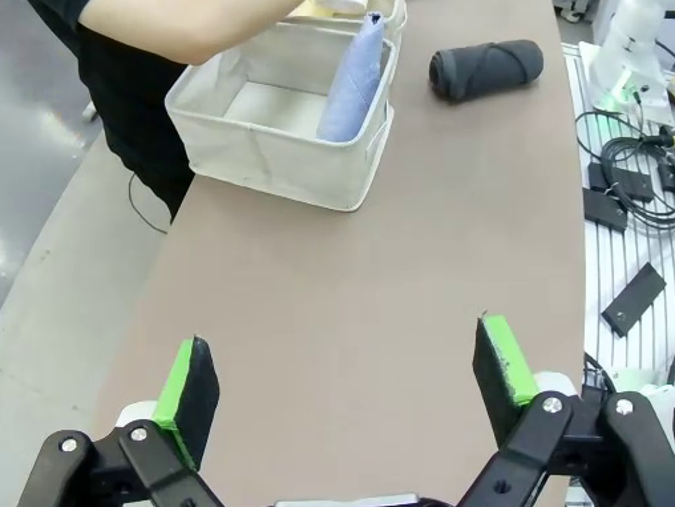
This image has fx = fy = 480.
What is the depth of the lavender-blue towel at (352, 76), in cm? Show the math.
Physical size ≈ 5.8 cm
Opposite edges: (337, 71), (377, 85)
Size in the image = √((377 − 337)² + (85 − 71)²) = 42 px
Depth = focal length × physical size / size in the image = 480 × 5.8 / 42 = 66.3 cm
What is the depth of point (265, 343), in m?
0.58
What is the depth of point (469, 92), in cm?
74.8
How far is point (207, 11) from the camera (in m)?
0.56
